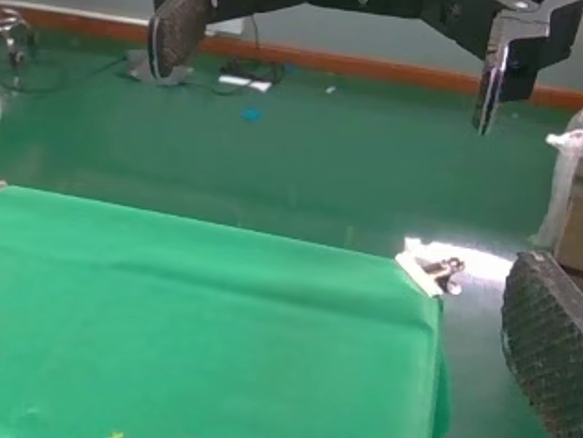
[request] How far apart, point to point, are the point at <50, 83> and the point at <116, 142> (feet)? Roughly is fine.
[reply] 2
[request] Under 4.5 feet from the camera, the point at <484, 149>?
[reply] nope
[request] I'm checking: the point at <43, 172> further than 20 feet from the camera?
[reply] nope
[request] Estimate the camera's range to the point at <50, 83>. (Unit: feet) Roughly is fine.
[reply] 10
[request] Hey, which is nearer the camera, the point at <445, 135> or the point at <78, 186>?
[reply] point at <78, 186>
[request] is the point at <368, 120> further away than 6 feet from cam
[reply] yep
